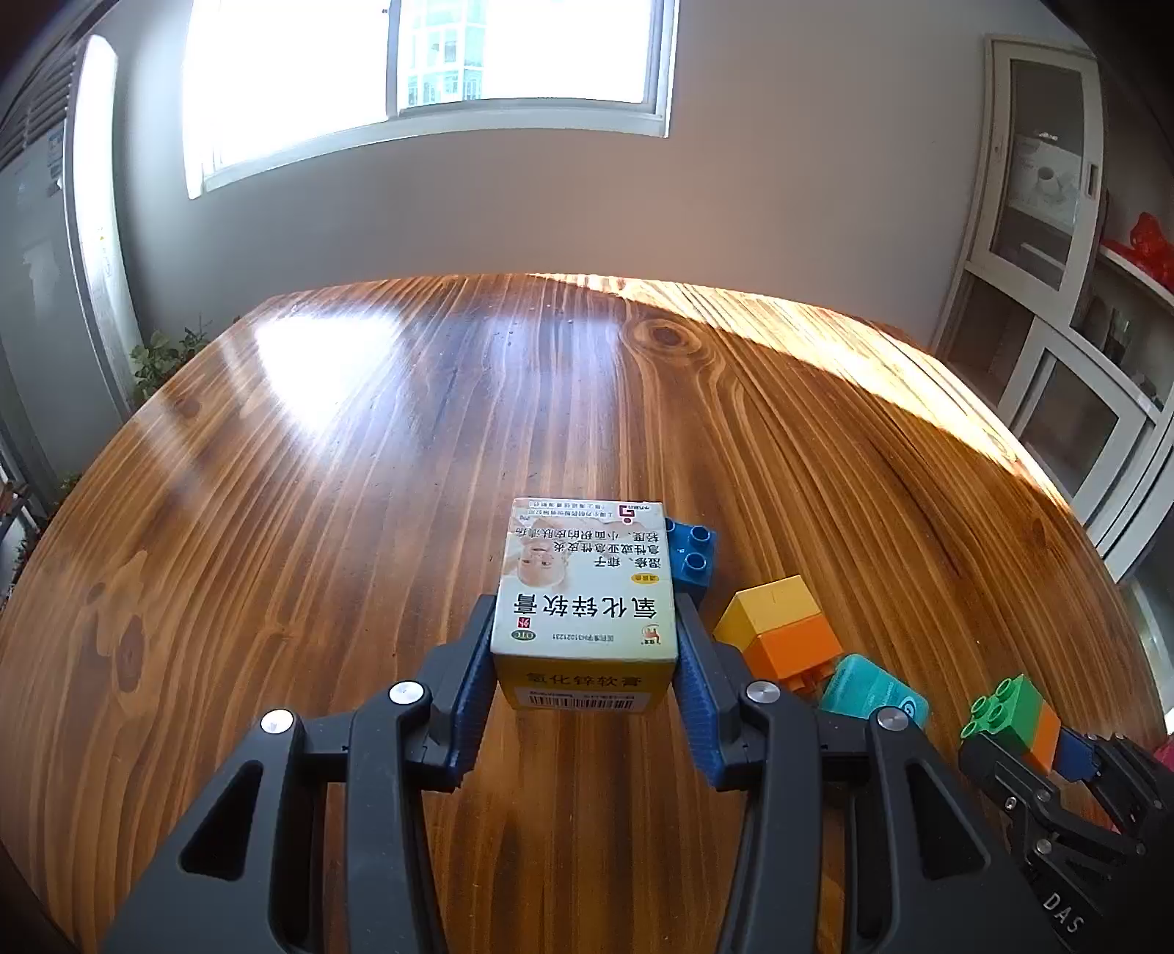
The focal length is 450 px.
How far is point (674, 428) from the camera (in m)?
0.285
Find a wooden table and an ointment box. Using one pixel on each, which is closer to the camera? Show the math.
Wooden table: pixel (366, 478), depth ≈ 23.6 cm
Ointment box: pixel (587, 587), depth ≈ 10.7 cm
Depths: 10.7 < 23.6
Closer to the camera: ointment box
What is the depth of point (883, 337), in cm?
49.9
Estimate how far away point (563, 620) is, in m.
0.101
